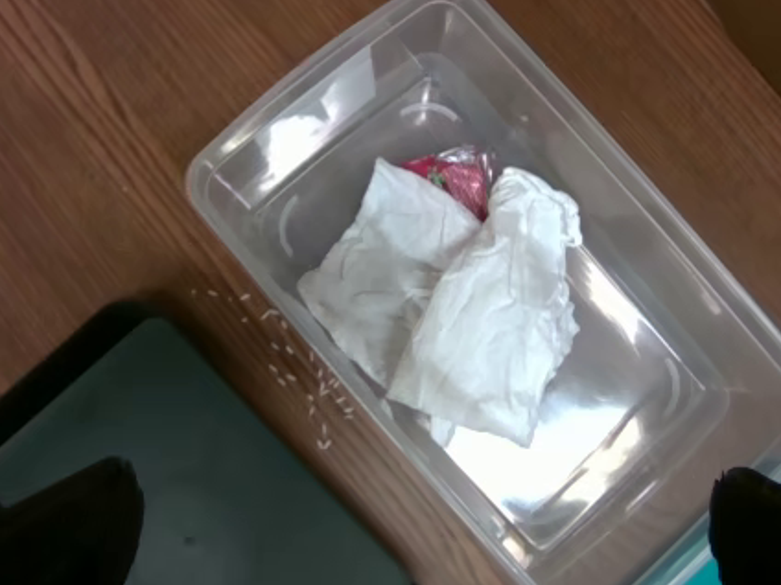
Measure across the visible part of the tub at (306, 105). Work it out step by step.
Physical span ~ 19.1 cm
Edges: (380, 427), (657, 190)
Span in pixels = sqrt((657 - 380)**2 + (427 - 190)**2) = 365 px
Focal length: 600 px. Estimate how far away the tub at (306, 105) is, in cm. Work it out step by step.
Depth = focal length * physical span / span in pixels = 600 * 19.1 / 365 = 31.4 cm
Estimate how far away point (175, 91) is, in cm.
40.2
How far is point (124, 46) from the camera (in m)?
0.403
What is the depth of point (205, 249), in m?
0.393
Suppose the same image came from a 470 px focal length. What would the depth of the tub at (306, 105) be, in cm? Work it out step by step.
Depth = focal length * physical span / span in pixels = 470 * 19.1 / 365 = 24.6 cm
